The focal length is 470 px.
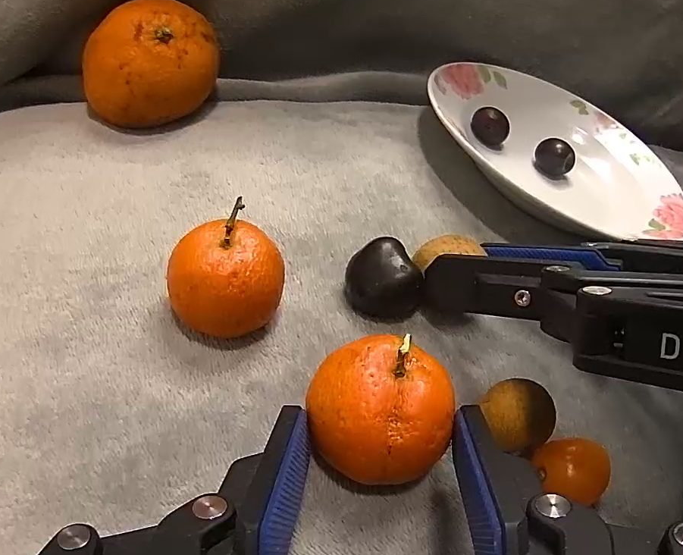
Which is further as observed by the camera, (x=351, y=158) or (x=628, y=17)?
(x=628, y=17)

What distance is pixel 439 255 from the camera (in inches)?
6.11

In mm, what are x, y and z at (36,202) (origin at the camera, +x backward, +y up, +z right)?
(-163, 32, -128)

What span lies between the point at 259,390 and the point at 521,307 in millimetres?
81

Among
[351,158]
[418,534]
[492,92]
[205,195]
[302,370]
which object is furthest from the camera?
[492,92]

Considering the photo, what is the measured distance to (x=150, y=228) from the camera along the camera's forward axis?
167 millimetres

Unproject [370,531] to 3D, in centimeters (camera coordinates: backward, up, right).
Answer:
(-11.2, -6.8, 0.7)

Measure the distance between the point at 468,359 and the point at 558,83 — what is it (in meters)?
0.27

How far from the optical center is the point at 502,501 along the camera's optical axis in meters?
0.07

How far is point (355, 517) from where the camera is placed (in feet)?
0.37

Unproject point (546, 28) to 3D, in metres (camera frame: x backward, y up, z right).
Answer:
(-0.271, 0.178, 0.139)

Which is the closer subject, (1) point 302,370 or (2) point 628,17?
(1) point 302,370

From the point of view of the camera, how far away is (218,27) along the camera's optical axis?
230mm

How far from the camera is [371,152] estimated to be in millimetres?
231

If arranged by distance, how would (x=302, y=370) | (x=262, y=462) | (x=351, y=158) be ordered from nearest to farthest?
(x=262, y=462) < (x=302, y=370) < (x=351, y=158)

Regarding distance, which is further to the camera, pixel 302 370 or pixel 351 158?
pixel 351 158

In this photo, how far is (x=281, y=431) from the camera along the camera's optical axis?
0.10 meters

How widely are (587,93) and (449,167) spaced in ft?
0.62

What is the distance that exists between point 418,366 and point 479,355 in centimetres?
5.4

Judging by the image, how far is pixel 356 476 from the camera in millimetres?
110

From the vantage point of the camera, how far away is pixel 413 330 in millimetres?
162

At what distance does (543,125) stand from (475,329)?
19.8cm

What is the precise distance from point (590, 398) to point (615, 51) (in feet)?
0.97
